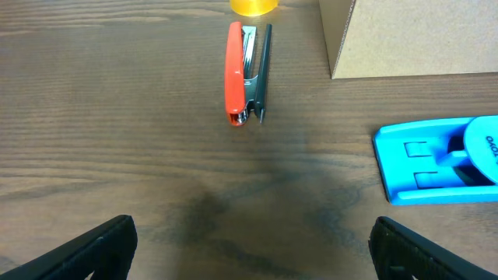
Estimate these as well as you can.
The TCP must translate sideways to align with the red stapler near (244, 88), by 4 millimeters to the left.
Only counting the approach direction, the red stapler near (244, 88) is forward of the fingertip plane by 126 millimeters.
